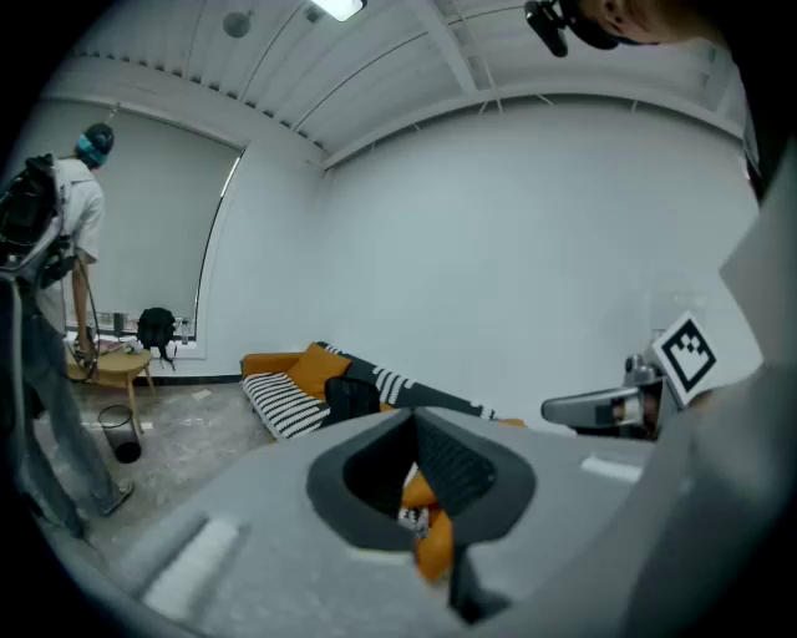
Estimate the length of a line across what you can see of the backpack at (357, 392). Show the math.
Real size ≈ 19.8 cm
Edges: (326, 401), (376, 388)
Size in the image = √((376 - 326)² + (401 - 388)²) = 52 px
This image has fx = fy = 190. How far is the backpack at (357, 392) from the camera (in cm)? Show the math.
Distance from the camera = focal length · real size / size in the image = 190 · 19.8 / 52 = 72.3 cm
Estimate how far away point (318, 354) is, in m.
1.437
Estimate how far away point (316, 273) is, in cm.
180.1
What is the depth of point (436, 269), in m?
1.098
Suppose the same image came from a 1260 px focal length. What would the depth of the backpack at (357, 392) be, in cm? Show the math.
Distance from the camera = focal length · real size / size in the image = 1260 · 19.8 / 52 = 479.8 cm
